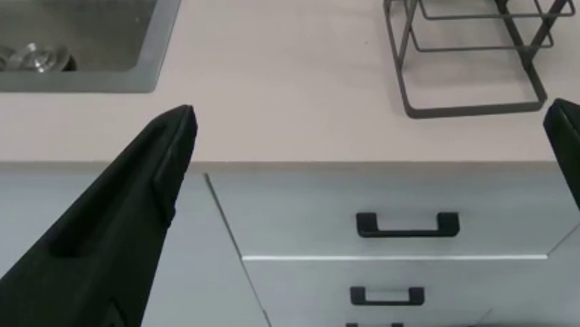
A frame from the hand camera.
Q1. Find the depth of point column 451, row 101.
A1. 36.0cm

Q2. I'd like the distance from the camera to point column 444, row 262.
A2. 48.7cm

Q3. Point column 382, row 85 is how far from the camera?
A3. 37.9cm

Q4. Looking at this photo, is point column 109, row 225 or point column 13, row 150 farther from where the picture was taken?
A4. point column 13, row 150

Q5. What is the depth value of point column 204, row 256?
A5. 50.5cm

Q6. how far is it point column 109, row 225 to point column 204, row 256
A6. 42.6cm

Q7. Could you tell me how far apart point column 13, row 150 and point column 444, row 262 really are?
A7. 40.5cm

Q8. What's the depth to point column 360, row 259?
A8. 48.9cm

